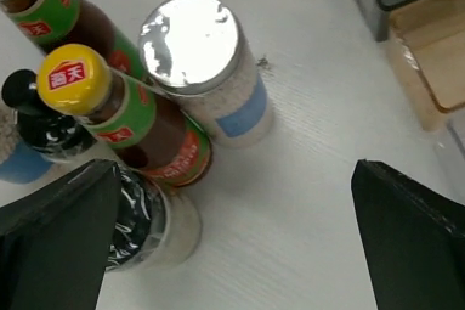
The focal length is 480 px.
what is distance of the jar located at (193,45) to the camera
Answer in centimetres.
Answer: about 25.9 centimeters
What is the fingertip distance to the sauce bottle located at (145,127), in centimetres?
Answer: about 13.0 centimeters
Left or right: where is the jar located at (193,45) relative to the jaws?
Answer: left
